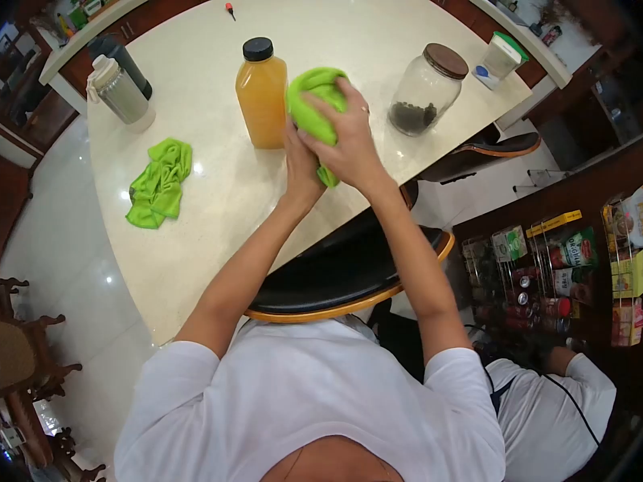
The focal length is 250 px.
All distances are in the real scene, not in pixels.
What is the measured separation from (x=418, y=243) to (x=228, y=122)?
1.444ft

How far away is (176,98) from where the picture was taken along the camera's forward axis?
1.482 ft

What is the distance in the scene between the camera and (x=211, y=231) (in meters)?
0.43

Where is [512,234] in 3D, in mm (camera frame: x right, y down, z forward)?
(782, -22, 785)

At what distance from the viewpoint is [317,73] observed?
0.26 metres

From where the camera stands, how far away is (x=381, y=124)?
0.50m

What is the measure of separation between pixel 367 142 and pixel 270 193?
0.23 m

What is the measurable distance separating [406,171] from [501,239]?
66.8 centimetres

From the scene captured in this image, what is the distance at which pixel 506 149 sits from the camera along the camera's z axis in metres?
0.49

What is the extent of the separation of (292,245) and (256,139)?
0.678ft

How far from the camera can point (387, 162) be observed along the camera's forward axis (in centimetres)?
48.5

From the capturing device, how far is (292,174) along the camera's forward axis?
35.3 centimetres

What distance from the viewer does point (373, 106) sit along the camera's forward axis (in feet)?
1.67

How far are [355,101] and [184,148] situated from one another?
362 mm

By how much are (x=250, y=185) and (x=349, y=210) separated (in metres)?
0.19

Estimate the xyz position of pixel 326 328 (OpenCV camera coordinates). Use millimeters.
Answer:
(8, 137, 370)

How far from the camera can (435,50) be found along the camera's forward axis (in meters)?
0.30

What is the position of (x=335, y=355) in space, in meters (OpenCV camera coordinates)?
(0.017, 0.128, 0.253)
